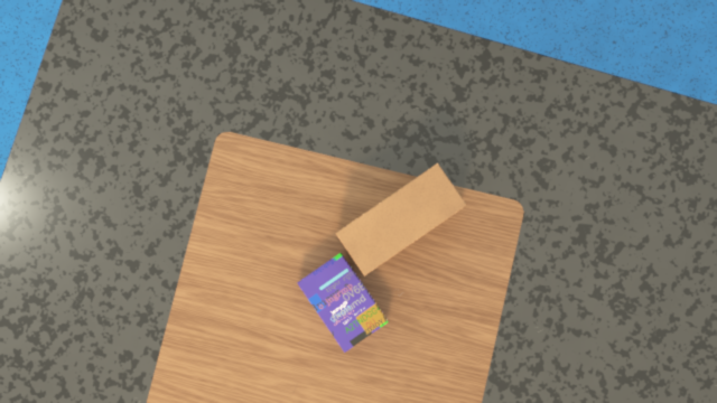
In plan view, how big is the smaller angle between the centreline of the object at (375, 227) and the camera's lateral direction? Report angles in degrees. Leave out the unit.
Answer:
34
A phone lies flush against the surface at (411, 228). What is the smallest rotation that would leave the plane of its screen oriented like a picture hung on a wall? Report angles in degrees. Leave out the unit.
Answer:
90
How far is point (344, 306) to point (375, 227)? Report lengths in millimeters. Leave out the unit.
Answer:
81
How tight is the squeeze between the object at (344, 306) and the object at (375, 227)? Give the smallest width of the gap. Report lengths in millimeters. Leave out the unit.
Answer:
7
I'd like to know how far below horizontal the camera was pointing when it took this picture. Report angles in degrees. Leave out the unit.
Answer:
86
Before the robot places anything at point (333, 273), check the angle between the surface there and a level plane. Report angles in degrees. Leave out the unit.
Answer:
0
